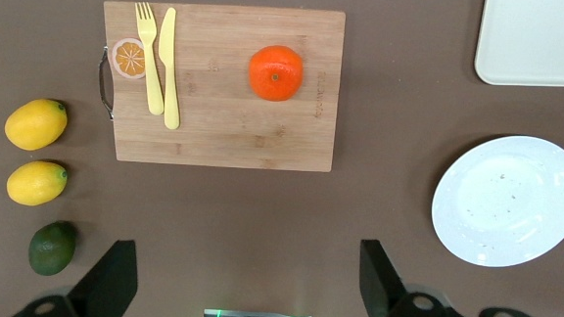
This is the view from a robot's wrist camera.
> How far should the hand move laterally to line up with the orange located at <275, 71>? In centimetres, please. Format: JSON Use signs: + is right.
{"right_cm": 1.3}
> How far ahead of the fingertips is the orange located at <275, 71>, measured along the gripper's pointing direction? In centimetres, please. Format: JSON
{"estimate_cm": 31.8}
